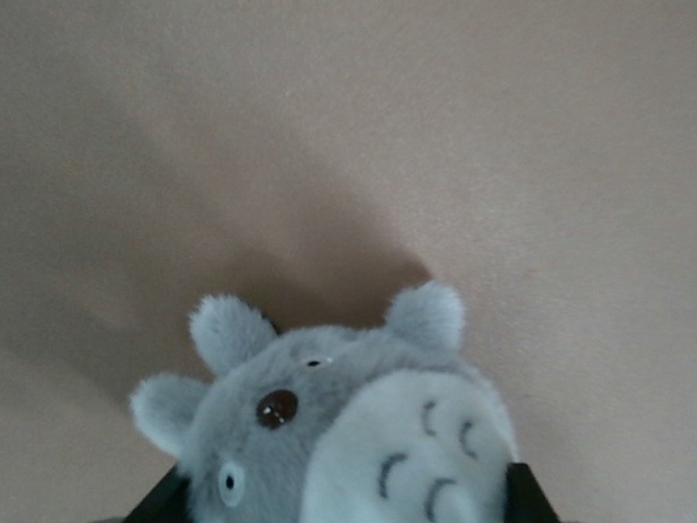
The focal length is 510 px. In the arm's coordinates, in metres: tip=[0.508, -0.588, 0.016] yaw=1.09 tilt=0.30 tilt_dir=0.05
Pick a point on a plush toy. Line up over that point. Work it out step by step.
Plush toy: at (345, 454)
Spot straight below the gripper: (347, 447)
Offset right in the image ≈ -0.004 m
Offset up in the image ≈ 0.042 m
Image right, in the arm's axes = (cos(yaw), sin(yaw)) = (cos(1.09), sin(1.09)) = (0.462, 0.887)
Image up, in the arm's axes = (-sin(yaw), cos(yaw)) = (-0.887, 0.462)
Move = offset right × image right + offset up × image up = -0.004 × (0.462, 0.887) + 0.042 × (-0.887, 0.462) = (-0.039, 0.016) m
Target = tip + move = (0.508, -0.588) + (-0.039, 0.016) = (0.469, -0.572) m
Distance to move = √((-0.039)² + 0.016²) = 0.042 m
Already lined up (within 0.02 m)? 0.042 ≥ 0.02, so no
